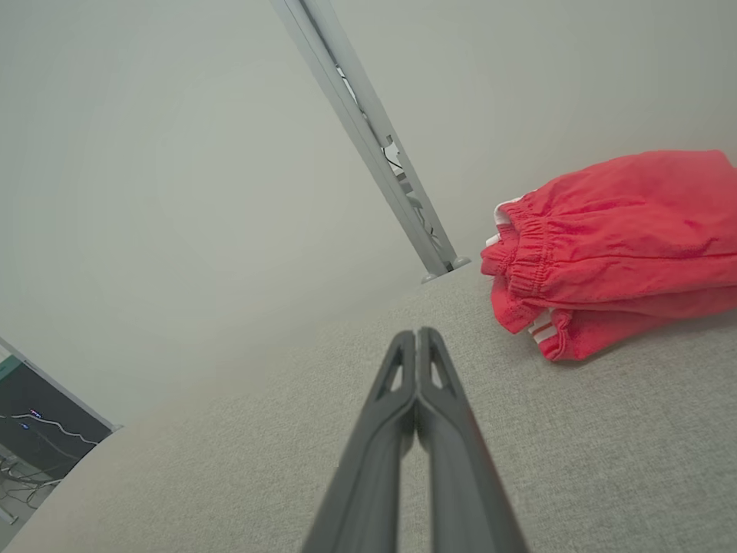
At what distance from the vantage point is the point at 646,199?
22.6 centimetres

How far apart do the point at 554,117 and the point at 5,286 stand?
3.760ft

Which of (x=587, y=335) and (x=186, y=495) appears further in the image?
(x=186, y=495)

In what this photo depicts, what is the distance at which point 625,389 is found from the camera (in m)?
0.180

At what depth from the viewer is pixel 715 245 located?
0.550 feet

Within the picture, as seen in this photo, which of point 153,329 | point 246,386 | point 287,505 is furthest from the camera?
point 153,329

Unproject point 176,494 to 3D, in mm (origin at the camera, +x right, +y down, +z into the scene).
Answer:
(-171, 194, 335)

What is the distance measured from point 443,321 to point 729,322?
0.659ft

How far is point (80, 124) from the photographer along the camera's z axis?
2.289 feet

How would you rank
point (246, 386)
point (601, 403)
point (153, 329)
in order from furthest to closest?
1. point (153, 329)
2. point (246, 386)
3. point (601, 403)

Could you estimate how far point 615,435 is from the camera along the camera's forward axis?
0.539 feet

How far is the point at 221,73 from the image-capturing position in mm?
638

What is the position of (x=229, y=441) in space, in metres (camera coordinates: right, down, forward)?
(-0.132, 0.157, 0.361)

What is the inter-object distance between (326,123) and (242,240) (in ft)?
0.898

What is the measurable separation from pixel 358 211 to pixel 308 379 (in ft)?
1.308

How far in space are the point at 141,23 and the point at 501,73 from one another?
0.551 metres

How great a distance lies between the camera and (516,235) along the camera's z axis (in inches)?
10.87

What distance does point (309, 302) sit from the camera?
31.52 inches

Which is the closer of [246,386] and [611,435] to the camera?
[611,435]

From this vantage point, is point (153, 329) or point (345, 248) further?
point (153, 329)

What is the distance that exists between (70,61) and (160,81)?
5.76 inches

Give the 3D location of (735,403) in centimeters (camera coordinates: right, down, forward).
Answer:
(16.6, 5.7, 14.5)

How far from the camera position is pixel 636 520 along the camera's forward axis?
0.437 feet
